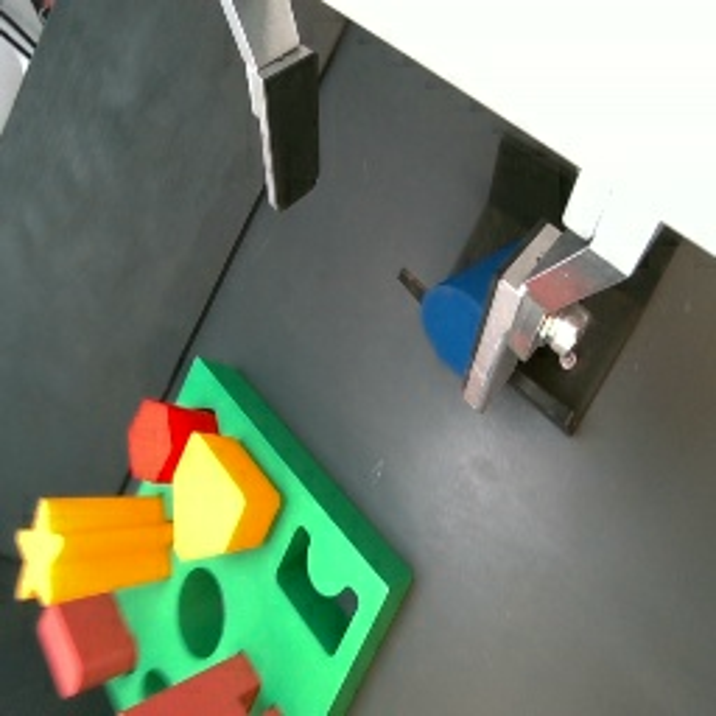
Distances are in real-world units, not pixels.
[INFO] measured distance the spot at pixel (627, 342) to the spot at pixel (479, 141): 15.9 centimeters
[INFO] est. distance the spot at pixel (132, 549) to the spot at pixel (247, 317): 18.6 centimeters
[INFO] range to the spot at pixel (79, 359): 44.4 centimeters
